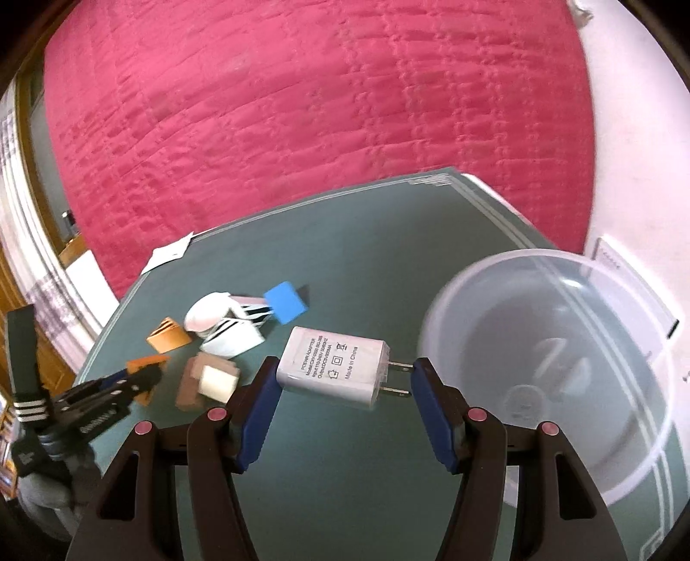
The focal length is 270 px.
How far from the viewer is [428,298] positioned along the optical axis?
0.811ft

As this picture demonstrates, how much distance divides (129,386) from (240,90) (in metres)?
0.571

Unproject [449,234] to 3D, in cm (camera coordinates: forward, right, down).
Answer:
(32.0, 13.4, -7.4)

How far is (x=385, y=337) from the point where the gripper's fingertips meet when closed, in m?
0.101

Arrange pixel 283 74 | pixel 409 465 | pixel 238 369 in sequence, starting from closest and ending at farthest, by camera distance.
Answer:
pixel 409 465 → pixel 238 369 → pixel 283 74

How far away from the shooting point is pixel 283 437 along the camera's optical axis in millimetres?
172

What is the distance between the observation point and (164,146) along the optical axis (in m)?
0.470

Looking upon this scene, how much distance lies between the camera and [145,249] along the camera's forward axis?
627 millimetres

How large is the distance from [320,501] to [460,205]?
0.415 metres

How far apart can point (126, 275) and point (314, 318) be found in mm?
848

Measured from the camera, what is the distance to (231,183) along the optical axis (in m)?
0.543

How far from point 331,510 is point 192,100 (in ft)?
2.381

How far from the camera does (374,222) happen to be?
0.391 m

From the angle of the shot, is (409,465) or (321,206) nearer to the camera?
(409,465)

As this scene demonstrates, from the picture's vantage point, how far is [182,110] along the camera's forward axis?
1.376 feet

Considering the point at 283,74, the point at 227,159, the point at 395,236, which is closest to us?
the point at 395,236

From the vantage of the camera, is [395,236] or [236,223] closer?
[395,236]

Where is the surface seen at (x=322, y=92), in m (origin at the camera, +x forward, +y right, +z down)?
(0.427, -0.047, -0.408)

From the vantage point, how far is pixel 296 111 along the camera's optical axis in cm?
45.3

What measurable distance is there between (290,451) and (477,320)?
0.180m

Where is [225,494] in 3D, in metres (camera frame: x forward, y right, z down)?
(0.043, -0.027, 0.046)

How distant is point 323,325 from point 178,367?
0.178 m

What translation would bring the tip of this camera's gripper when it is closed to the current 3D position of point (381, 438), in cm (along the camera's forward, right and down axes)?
(2.9, 2.2, 6.1)

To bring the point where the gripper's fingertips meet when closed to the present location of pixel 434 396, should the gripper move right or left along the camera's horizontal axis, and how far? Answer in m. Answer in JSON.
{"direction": "right", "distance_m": 0.030}

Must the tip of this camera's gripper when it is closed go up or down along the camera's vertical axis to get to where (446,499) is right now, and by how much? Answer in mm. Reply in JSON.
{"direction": "down", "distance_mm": 87}

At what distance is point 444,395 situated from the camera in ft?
0.272

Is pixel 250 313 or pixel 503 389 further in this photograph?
pixel 250 313
